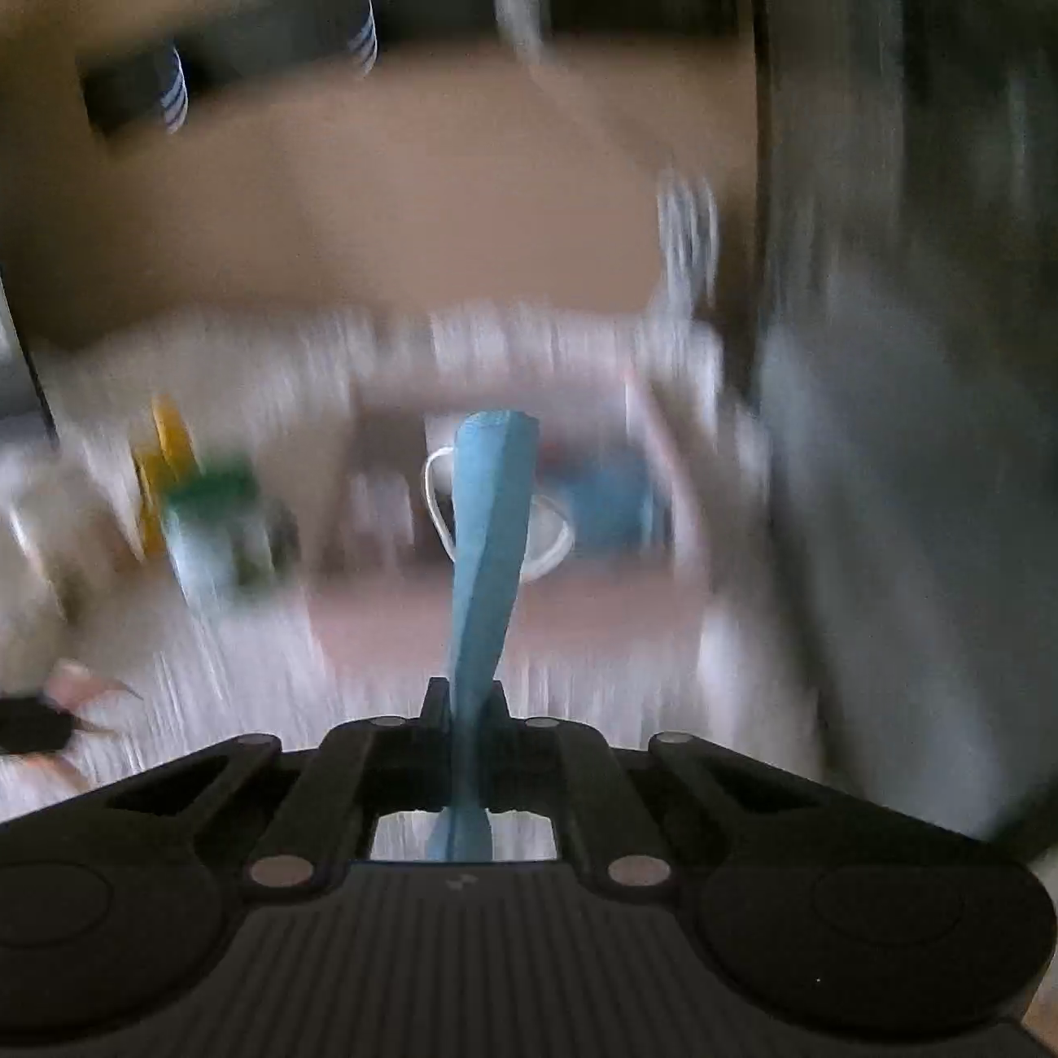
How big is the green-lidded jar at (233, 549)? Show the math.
Physical span ~ 8.3 cm
Endpoints: (212, 466), (246, 601)
Apparent span = sqrt((246 - 212)**2 + (601 - 466)**2) = 139 px
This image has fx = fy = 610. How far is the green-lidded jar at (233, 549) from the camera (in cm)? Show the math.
Depth = focal length * physical span / apparent span = 610 * 8.3 / 139 = 36.4 cm
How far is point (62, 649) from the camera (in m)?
0.361
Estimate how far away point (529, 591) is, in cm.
27.2
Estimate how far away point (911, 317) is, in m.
0.184
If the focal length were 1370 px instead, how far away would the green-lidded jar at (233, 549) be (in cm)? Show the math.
Depth = focal length * physical span / apparent span = 1370 * 8.3 / 139 = 81.8 cm
